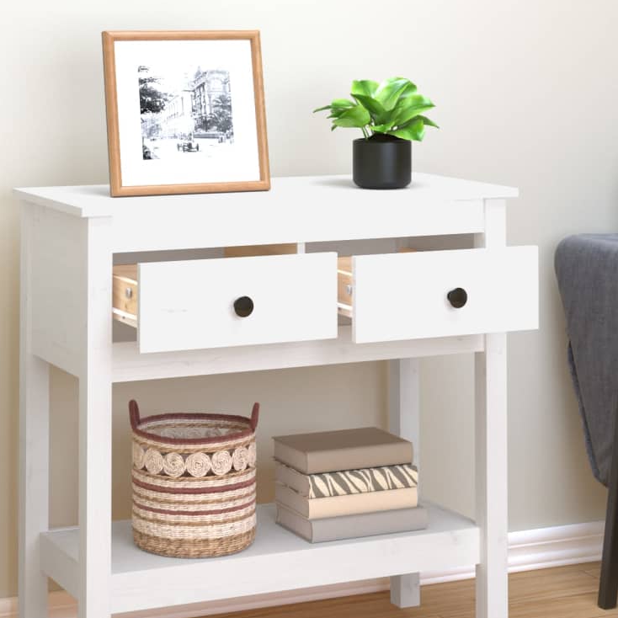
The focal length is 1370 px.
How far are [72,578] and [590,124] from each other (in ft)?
4.37

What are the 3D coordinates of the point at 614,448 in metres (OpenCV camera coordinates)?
(0.54, 0.25, 2.44)

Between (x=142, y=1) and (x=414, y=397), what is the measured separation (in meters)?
0.83

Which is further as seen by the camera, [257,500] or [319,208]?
[257,500]

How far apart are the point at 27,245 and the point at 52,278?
0.12 m

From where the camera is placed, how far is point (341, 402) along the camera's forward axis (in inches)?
98.0

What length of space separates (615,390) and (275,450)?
631mm

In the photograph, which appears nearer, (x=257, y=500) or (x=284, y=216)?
(x=284, y=216)

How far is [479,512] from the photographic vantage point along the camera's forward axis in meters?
2.22

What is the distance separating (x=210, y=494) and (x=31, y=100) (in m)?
0.70

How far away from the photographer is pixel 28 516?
2.15 metres

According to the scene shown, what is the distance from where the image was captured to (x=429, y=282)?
6.56ft

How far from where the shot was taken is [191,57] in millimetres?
2106

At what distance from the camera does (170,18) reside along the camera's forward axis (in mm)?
2282

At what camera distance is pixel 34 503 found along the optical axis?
2.16 meters

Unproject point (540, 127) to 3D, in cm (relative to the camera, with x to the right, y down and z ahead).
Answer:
(43, -34, 261)

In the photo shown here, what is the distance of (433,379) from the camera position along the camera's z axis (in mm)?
2571

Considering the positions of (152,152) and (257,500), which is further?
(257,500)

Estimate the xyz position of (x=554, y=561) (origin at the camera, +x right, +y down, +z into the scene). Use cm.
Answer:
(48, 49, 269)

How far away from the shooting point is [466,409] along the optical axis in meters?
2.62

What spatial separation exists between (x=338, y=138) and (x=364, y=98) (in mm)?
259
